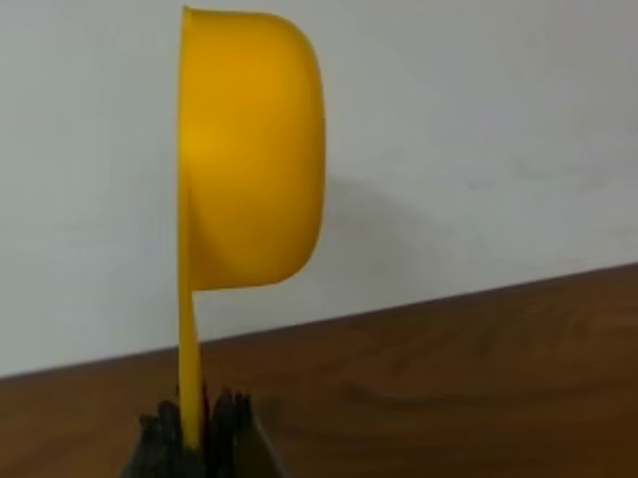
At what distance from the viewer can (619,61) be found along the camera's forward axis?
0.52m

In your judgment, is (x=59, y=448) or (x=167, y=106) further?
(x=59, y=448)

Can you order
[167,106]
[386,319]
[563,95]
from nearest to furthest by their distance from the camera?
[167,106] < [563,95] < [386,319]

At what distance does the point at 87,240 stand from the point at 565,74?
35.1 centimetres

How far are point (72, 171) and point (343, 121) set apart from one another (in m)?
0.18

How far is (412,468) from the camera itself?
1.760 feet

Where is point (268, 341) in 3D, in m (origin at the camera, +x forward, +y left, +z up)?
(0.607, 0.045, -0.088)

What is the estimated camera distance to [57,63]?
0.39m

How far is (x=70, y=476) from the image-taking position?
1.659 ft

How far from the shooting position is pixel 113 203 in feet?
1.54

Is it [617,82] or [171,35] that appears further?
[617,82]

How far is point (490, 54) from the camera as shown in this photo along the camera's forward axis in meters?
0.48

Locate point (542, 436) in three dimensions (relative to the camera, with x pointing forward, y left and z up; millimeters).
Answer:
(565, -162, -148)

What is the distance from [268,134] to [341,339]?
51.5 centimetres

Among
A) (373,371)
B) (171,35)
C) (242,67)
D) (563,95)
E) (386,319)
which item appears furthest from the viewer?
(386,319)

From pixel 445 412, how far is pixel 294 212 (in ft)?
1.61

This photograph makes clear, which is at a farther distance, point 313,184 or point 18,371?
point 18,371

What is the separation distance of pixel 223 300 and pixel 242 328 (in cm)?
4.2

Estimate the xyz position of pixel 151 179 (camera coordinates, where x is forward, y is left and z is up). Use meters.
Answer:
(0.467, 0.114, 0.040)

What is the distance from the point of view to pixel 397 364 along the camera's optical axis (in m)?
0.60

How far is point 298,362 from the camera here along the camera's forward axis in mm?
594

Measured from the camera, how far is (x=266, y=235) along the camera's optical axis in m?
0.11
